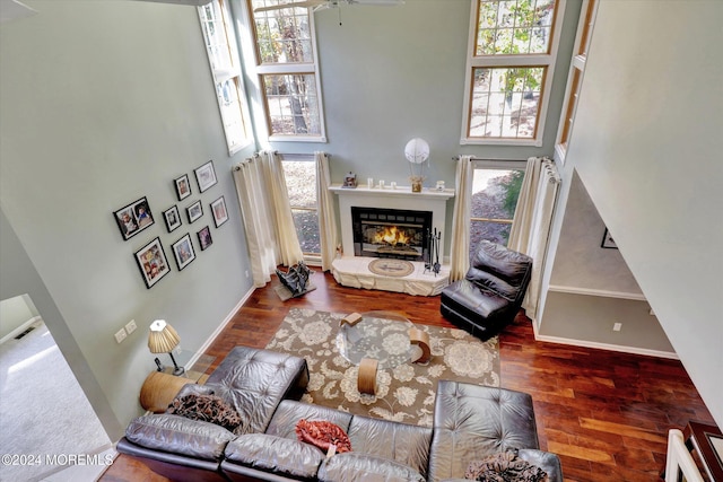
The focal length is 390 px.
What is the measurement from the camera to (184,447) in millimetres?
2787

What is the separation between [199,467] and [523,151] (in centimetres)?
514

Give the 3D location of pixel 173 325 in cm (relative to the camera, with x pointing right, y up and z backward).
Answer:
(-226, -102, -465)

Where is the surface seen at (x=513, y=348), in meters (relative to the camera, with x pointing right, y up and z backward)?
(2.00, -1.41, -5.09)

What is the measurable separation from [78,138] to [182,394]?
2.54 metres

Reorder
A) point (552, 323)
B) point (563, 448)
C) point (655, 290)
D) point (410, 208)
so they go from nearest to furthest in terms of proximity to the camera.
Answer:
point (655, 290), point (563, 448), point (552, 323), point (410, 208)

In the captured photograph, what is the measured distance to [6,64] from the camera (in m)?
2.79

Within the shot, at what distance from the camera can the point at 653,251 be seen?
7.25 ft

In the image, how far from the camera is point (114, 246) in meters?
3.75

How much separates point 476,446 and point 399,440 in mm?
644

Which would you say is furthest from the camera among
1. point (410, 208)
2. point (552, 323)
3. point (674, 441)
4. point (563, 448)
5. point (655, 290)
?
point (410, 208)

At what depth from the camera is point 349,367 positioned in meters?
4.84

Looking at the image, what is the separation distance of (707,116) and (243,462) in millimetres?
3337

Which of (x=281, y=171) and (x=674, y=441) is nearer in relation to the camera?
(x=674, y=441)

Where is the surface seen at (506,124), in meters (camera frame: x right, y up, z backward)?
(2.01, 1.61, -5.36)

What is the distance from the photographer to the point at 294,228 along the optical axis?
6773 millimetres

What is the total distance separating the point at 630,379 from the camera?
4512mm

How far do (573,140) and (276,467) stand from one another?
13.8ft

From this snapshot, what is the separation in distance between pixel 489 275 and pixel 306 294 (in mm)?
2875

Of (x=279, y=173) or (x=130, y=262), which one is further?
(x=279, y=173)

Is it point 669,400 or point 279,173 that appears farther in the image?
point 279,173

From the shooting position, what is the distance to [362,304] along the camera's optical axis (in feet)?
19.9

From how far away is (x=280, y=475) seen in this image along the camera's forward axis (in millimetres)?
2607
